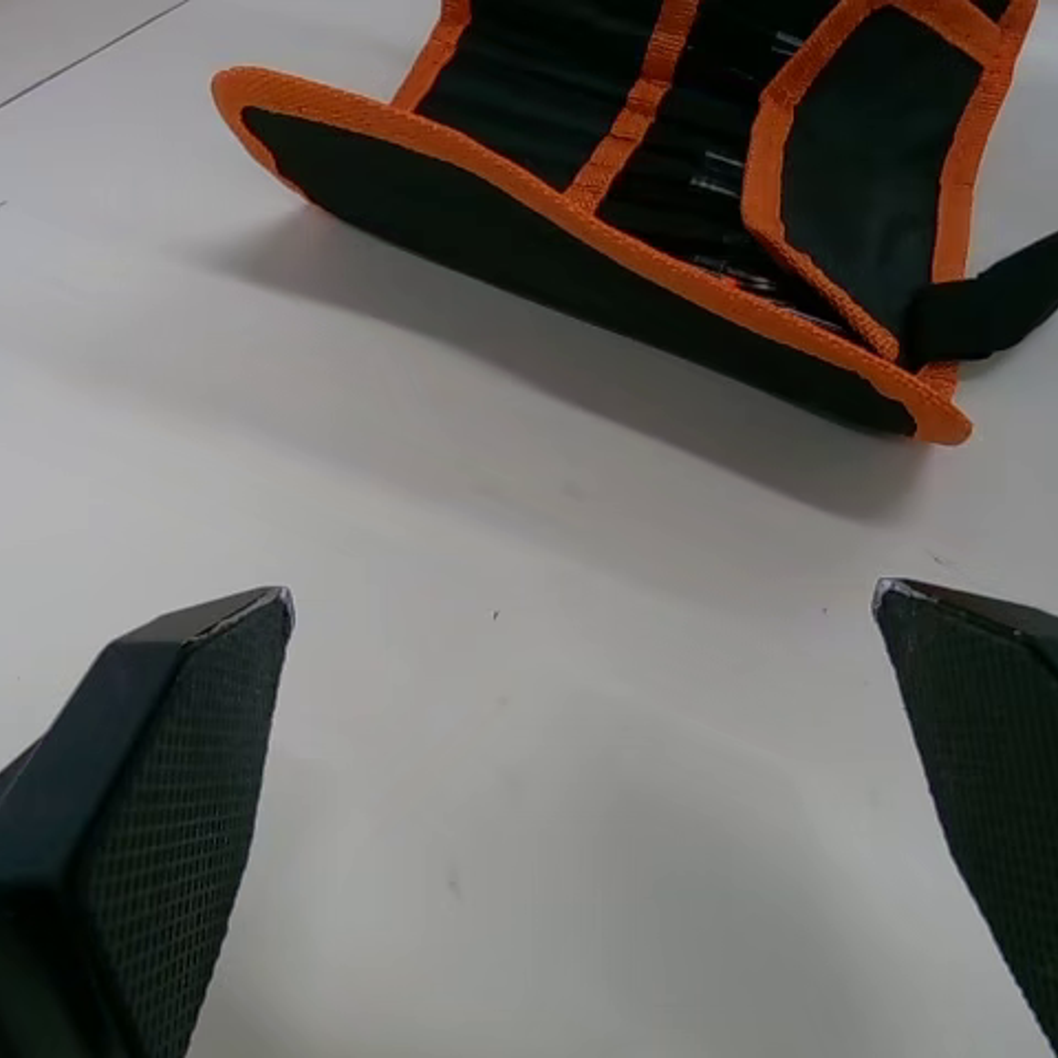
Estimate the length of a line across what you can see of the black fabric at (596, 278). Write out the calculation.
Physical size ≈ 15.6 cm
Opposite edges: (252, 131), (907, 411)
Size in the image = √((907 − 252)² + (411 − 131)²) = 712 px
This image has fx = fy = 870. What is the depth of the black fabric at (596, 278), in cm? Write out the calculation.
Depth = focal length × physical size ÷ size in the image = 870 × 15.6 ÷ 712 = 19.1 cm
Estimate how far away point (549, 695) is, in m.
0.147
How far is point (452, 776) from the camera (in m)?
0.137
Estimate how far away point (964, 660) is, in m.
0.083
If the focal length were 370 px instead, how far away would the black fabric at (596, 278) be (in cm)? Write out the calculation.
Depth = focal length × physical size ÷ size in the image = 370 × 15.6 ÷ 712 = 8.1 cm
